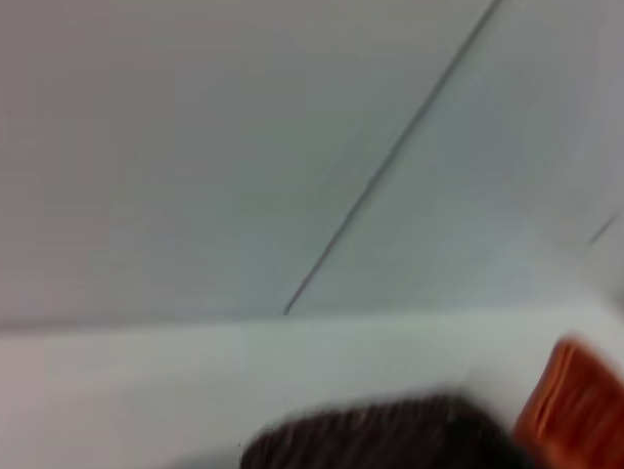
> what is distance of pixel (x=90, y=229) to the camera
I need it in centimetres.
36.4 cm.
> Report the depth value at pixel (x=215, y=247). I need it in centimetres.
43.5 cm.
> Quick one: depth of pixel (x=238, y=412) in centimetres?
44.5 cm.
